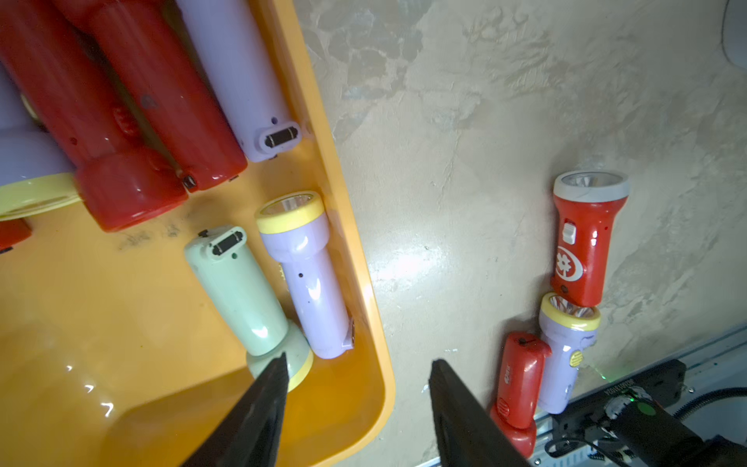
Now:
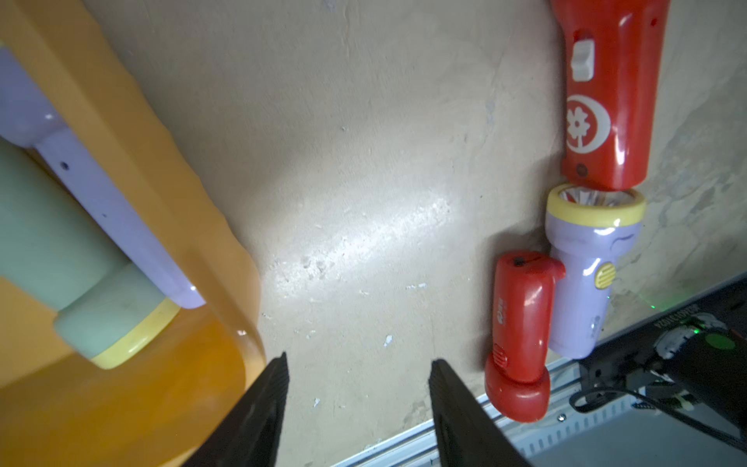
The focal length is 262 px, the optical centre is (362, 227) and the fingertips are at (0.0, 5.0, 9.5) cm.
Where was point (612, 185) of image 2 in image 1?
[582, 303]
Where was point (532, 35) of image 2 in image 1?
[540, 208]
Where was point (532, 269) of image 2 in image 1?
[530, 348]
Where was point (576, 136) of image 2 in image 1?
[562, 269]
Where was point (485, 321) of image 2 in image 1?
[493, 378]
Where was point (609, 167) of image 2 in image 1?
[581, 293]
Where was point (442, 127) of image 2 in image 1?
[483, 252]
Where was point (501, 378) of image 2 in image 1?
[502, 424]
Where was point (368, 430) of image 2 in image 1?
[395, 460]
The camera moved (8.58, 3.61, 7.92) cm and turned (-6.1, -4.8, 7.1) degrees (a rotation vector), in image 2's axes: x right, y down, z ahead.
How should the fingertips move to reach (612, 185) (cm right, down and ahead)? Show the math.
Same point in image 1: (582, 303)
Lens distortion: small, but non-square pixels can throw off triangulation
Depth by eye: about 15.3 cm
Right of the camera: about 14.7 cm
Down from the camera: about -2.3 cm
From the fingertips = (right, down, depth) - fingertips = (14.7, -2.3, 15.3) - (0.0, 5.0, 9.5) = (14.7, -7.3, 5.8) cm
Between the fingers? no
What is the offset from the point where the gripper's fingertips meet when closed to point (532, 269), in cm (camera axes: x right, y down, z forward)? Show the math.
Same point in image 1: (530, 348)
Lens distortion: small
With the camera's turn undone = (530, 348) rotated by (6.1, 4.8, -7.1) degrees = (568, 299)
Disparity in x = 568 - 532 = 36 px
Pixels from centre = 568 - 362 = 206 px
Depth = (focal length * move right - pixels from centre * move ahead) / disparity = (262 * 8.58 - 206 * 7.92) / 36 = (2247.96 - 1631.52) / 36 = 616.44 / 36 = 17.1 cm
Right of the camera: about 11.1 cm
Down from the camera: about 2.6 cm
From the fingertips = (right, down, depth) - fingertips = (11.1, 2.6, 17.1) - (0.0, 5.0, 9.5) = (11.1, -2.4, 7.6) cm
Between the fingers? no
